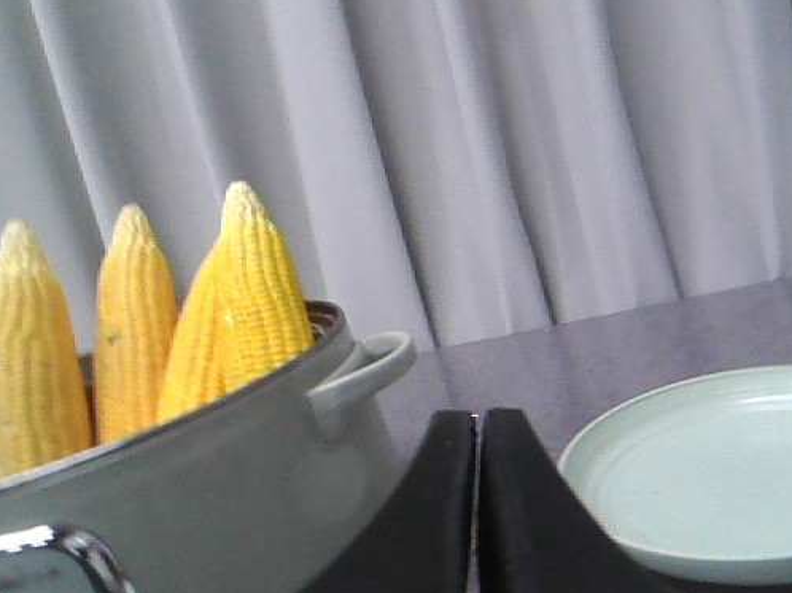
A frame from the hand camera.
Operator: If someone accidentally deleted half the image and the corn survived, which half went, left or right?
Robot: right
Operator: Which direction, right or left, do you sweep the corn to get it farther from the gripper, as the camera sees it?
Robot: left
